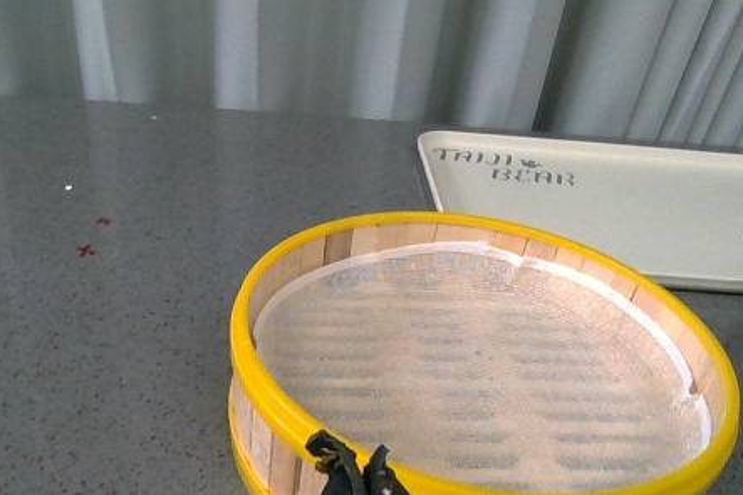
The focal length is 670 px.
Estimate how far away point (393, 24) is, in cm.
67.1
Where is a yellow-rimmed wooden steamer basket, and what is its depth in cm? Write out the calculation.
Position in the image: (564, 479)
Edges: (231, 319), (706, 489)
Span in pixels = sqrt((706 - 231)**2 + (489 - 319)**2) = 505 px
Actual span ~ 19.1 cm
Depth = focal length * actual span / span in pixels = 670 * 19.1 / 505 = 25.3 cm
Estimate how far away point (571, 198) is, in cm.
60.2
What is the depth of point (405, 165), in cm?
64.8
